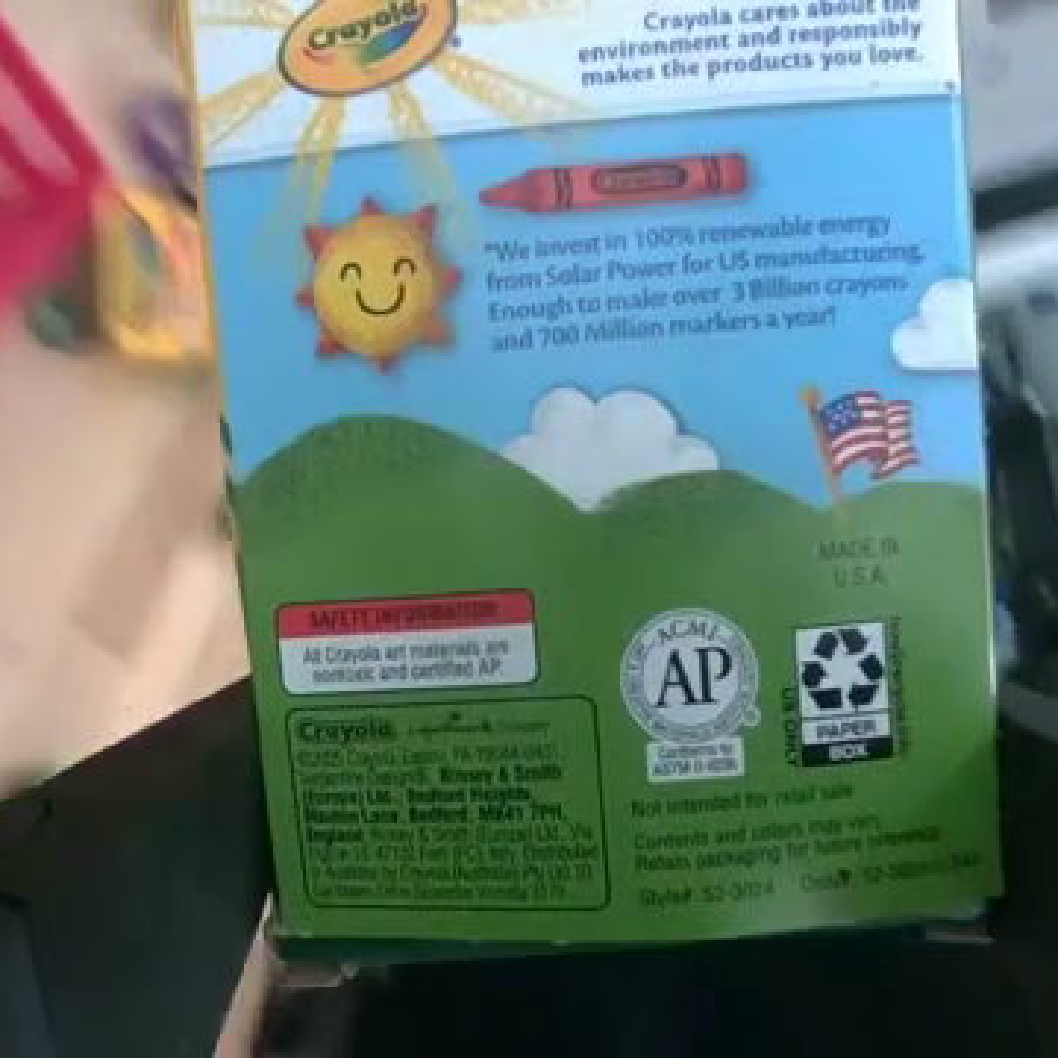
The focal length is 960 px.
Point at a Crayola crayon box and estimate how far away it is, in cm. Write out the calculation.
Position in the image: (598, 442)
Edges: (234, 483), (979, 439)
Apparent span = sqrt((979 - 234)^2 + (483 - 439)^2) = 746 px
Real span: about 6.7 cm
Distance from the camera = focal length * real span / apparent span = 960 * 6.7 / 746 = 8.6 cm
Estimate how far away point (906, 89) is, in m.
0.083
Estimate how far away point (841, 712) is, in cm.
8.7
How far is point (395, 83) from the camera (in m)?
0.086
